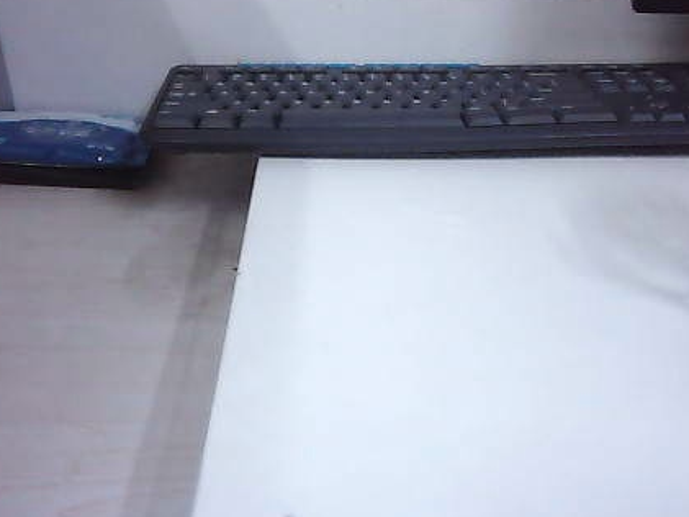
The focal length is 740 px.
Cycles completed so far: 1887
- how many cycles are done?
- 1887 cycles have been completed so far.
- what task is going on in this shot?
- Unclear, no activity visible
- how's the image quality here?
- Soft and a bit blurry
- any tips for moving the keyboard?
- Grip it by the edges and keep it level so no keys get pressed.
- How far from the camera would you say the keyboard @ (473,105) is?
- 47.2 cm.
